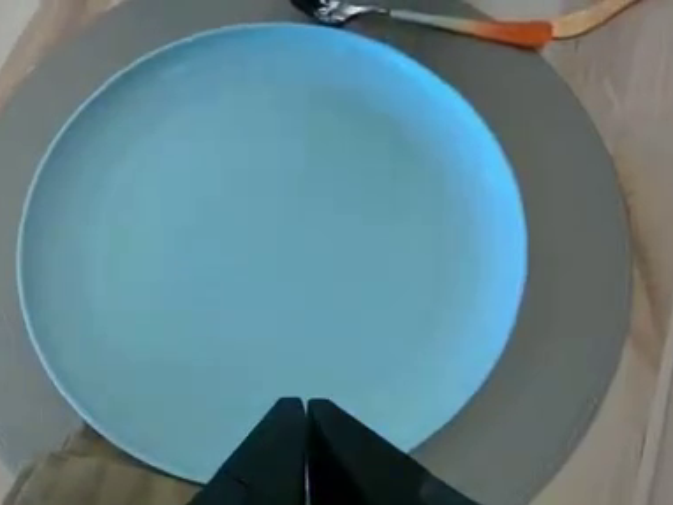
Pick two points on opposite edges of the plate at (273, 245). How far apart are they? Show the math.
Real size: about 27.0 cm
Edge pixels: (20, 284), (520, 208)
Size in pixels = sqrt((520 - 20)^2 + (284 - 208)^2) = 506 px
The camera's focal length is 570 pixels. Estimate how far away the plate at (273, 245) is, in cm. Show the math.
Depth = focal length * real size / size in pixels = 570 * 27.0 / 506 = 30.4 cm
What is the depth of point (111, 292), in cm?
30.8
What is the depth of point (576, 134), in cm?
32.2
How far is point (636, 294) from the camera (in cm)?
29.4
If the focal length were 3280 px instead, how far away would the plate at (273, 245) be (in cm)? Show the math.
Depth = focal length * real size / size in pixels = 3280 * 27.0 / 506 = 175.0 cm
